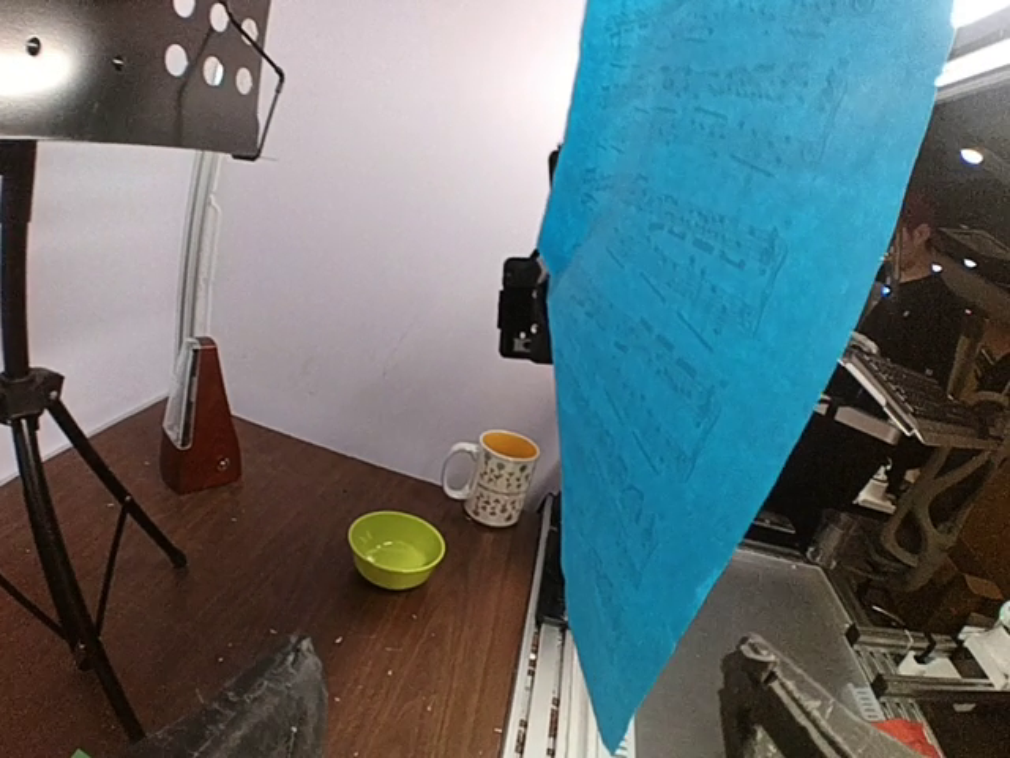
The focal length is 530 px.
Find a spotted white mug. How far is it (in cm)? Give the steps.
Location: (493, 496)
Opposite edges: (474, 518), (500, 430)
Size in the image = sqrt((500 - 474)^2 + (518 - 430)^2) = 92 px
Real size: about 13.4 cm
Distance from the camera = focal length * real size / size in the image = 530 * 13.4 / 92 = 77.2 cm
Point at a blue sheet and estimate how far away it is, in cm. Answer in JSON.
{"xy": [745, 135], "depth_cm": 11.3}
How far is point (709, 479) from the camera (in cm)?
11.8
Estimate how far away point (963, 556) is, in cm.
177.5
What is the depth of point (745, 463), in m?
0.107
